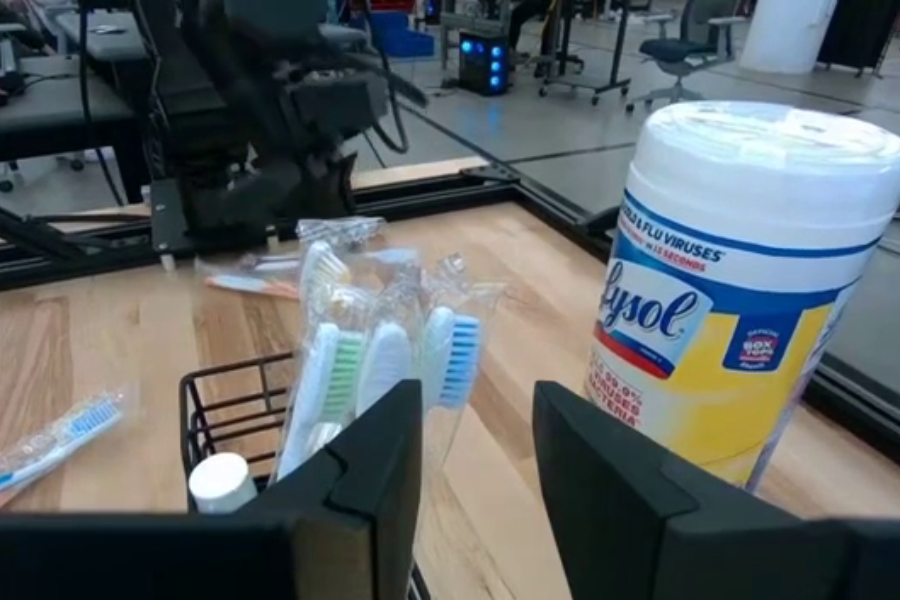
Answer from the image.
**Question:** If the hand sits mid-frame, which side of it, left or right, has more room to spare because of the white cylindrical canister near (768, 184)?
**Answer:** left

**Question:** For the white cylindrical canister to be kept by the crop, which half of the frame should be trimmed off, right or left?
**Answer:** left

